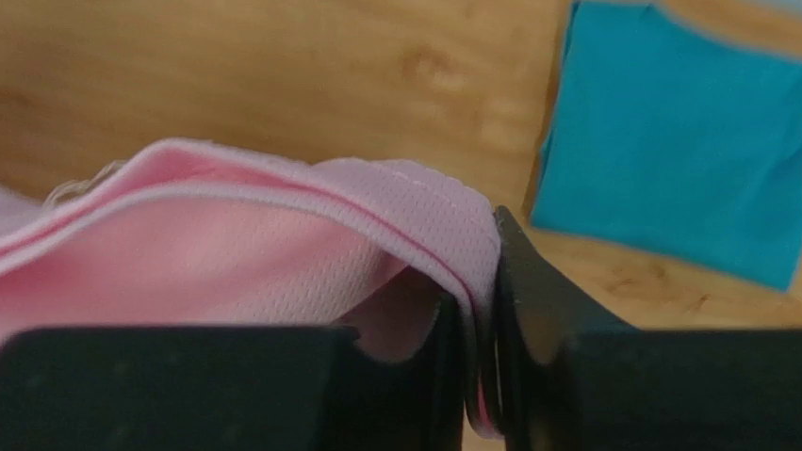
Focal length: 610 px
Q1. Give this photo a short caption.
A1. Gripper pinching pink cloth over a wooden surface

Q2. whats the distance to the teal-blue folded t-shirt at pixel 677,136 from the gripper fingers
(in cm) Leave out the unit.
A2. 35.3

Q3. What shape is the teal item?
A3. Roughly rectangular

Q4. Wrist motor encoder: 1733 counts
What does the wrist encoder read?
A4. 1733 counts

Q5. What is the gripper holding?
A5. The gripper is holding a piece of pink fabric.

